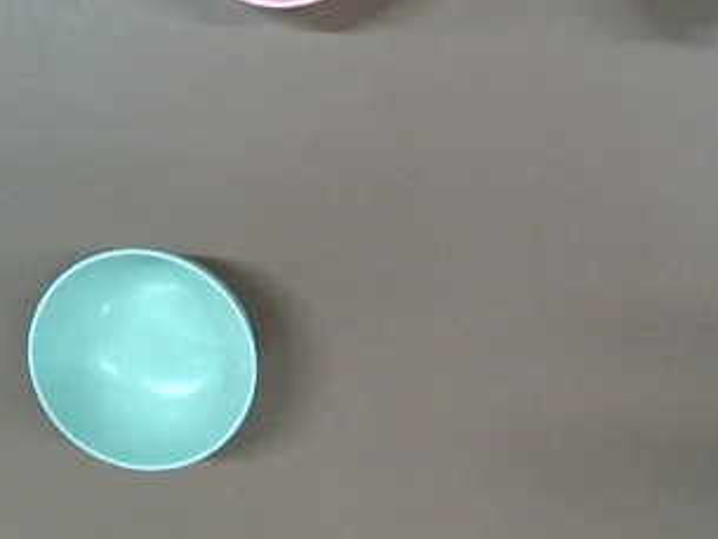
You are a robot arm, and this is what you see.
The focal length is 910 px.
Operator: the pale green bowl at pixel (142, 344), width
Roughly is fine.
Robot: 133 mm wide.
